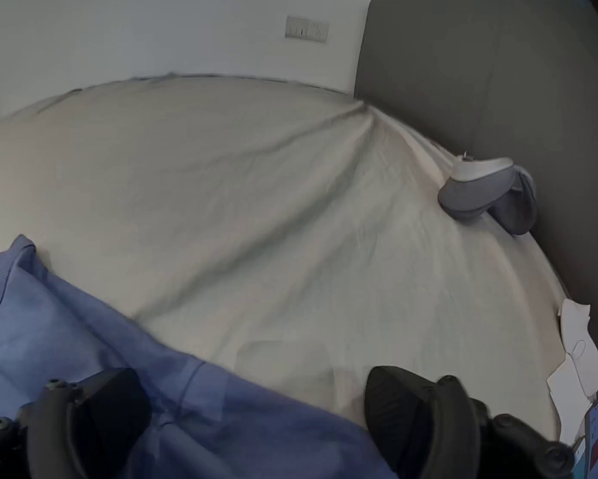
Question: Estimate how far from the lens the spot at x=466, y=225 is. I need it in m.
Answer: 0.240

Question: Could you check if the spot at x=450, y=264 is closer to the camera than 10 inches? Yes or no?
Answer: yes

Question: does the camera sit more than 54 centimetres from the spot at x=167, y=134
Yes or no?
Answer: no

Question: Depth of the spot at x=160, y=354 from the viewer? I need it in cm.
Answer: 7.9

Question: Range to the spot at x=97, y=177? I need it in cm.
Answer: 16.4

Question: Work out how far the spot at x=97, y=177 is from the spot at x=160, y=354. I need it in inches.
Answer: 7.3

